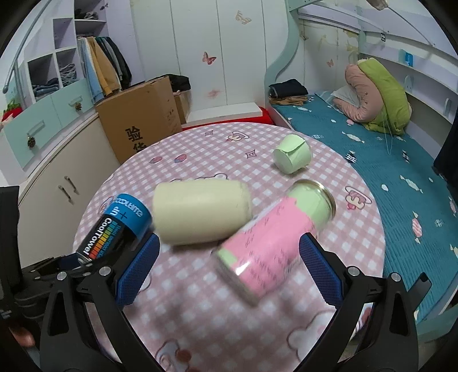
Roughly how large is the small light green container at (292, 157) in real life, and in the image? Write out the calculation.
Actual size ≈ 5.9 cm
Edge pixels: (281, 140), (302, 168)
Size in the image = √((302 − 281)² + (168 − 140)²) = 35 px
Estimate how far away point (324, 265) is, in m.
0.076
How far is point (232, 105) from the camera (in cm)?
157.8
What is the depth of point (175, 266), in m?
0.198
